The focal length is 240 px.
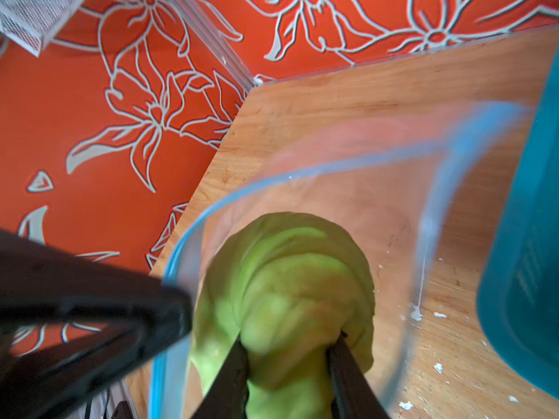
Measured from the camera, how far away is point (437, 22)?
0.351m

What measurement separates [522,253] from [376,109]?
30.6 centimetres

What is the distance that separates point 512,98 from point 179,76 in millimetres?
670

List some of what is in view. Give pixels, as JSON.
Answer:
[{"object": "zipper", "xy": [324, 170]}]

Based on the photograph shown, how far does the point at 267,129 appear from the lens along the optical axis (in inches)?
21.88

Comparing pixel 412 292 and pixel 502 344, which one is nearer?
pixel 502 344

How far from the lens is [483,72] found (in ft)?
0.979

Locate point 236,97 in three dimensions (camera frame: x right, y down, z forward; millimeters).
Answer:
(-133, -327, 729)

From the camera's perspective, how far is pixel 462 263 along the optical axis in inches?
9.26

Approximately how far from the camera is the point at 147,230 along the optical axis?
25.21 inches

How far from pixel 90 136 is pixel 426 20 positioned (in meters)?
0.677

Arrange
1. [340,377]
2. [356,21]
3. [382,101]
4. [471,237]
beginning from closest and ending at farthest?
1. [340,377]
2. [471,237]
3. [382,101]
4. [356,21]

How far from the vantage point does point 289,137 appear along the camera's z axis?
19.43 inches

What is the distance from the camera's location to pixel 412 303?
9.79 inches

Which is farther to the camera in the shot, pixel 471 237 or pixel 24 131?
pixel 24 131

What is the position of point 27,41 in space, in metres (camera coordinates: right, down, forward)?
(-0.418, -0.262, 0.399)

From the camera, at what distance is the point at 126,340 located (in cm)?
7.9

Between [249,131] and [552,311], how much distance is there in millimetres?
578
